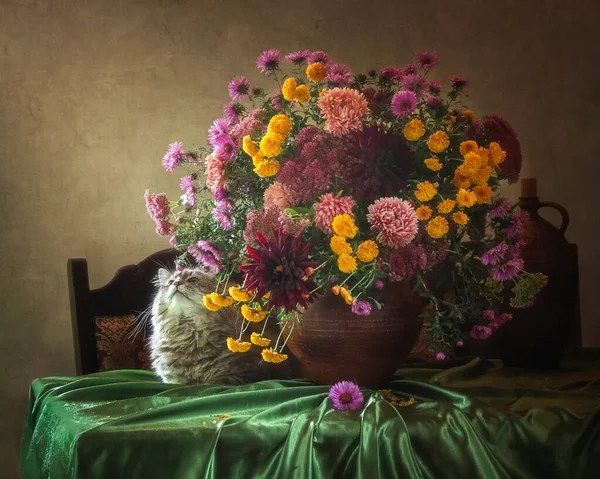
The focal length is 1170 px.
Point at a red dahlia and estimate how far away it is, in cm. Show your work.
Location: (280, 270)
Edges: (260, 233), (297, 305)
Span in pixels = sqrt((297 - 260)**2 + (305 - 233)**2) = 81 px
Real span ~ 13.6 cm
Distance = focal length * real span / span in pixels = 1170 * 13.6 / 81 = 196.4 cm
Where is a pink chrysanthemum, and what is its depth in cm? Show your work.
Location: (393, 221)
Edges: (376, 200), (410, 241)
Span in pixels = sqrt((410 - 376)**2 + (241 - 200)**2) = 53 px
Real span ~ 9.1 cm
Distance = focal length * real span / span in pixels = 1170 * 9.1 / 53 = 200.9 cm
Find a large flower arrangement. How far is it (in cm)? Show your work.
Location: (350, 200)
Edges: (146, 194), (521, 221)
Span in pixels = sqrt((521 - 146)**2 + (221 - 194)**2) = 376 px
Real span ~ 68.2 cm
Distance = focal length * real span / span in pixels = 1170 * 68.2 / 376 = 212.2 cm
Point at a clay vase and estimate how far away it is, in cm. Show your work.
Location: (553, 300)
Edges: (533, 366), (535, 180)
Span in pixels = sqrt((535 - 533)**2 + (366 - 180)**2) = 186 px
Real span ~ 38.4 cm
Distance = focal length * real span / span in pixels = 1170 * 38.4 / 186 = 241.5 cm
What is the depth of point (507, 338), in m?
2.460
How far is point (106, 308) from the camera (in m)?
2.947
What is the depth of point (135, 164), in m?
3.286
